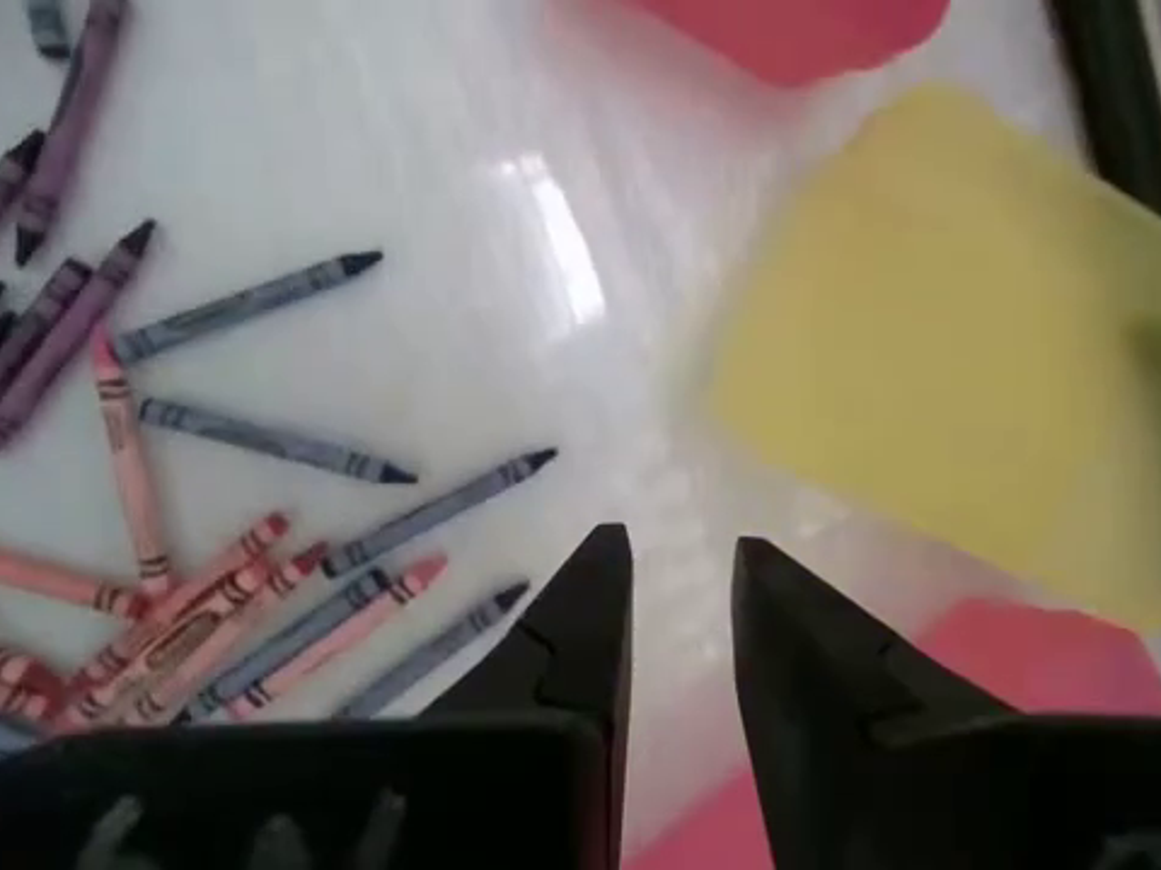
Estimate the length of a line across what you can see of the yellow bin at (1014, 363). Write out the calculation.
Real span ≈ 14.6 cm
Edge pixels: (923, 533), (1100, 178)
Span in the image = √((1100 - 923)² + (533 - 178)²) = 397 px
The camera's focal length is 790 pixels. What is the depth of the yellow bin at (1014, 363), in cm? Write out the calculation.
Depth = focal length × real span / span in the image = 790 × 14.6 / 397 = 29.1 cm
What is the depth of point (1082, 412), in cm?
30.9
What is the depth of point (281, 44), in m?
0.260
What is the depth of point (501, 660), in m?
0.069
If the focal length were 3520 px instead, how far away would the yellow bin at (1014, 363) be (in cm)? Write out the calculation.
Depth = focal length × real span / span in the image = 3520 × 14.6 / 397 = 129.5 cm
